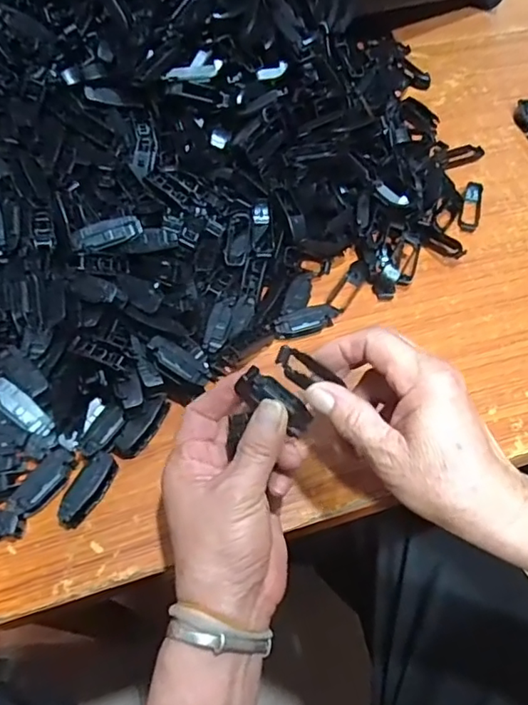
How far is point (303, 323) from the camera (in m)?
0.44
